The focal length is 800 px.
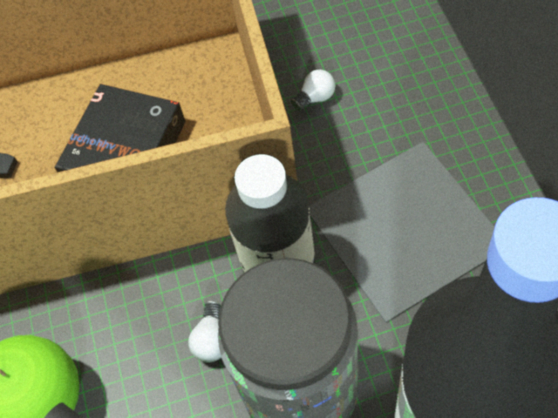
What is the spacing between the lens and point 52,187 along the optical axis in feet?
1.637

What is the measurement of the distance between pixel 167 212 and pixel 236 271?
7.1 cm

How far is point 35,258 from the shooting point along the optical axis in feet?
1.858

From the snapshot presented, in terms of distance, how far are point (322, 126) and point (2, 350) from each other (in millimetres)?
293

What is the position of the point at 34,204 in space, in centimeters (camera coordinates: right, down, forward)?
(-15.4, -0.3, 51.0)

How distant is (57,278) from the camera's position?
0.599 metres

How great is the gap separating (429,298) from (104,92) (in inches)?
14.60

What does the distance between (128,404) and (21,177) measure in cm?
21.1

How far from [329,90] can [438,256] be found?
163mm

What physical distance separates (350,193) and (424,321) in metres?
0.269

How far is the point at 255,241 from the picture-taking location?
0.502 meters

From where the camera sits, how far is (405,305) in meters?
0.563

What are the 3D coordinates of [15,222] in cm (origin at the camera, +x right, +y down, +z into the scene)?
(-17.0, 0.9, 52.2)

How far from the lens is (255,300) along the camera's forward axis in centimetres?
43.2

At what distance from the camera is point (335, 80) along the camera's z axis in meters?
0.666

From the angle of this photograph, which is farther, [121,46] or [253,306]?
[121,46]

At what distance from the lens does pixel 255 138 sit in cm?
50.5

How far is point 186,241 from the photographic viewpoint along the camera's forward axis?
1.961ft

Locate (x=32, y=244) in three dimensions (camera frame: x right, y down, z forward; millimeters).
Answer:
(-167, 24, 550)
